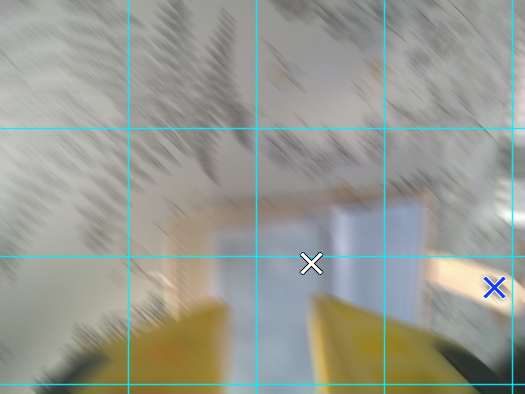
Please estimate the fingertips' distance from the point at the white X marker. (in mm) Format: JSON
{"estimate_mm": 49}

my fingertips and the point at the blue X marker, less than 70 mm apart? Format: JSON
{"estimate": false}

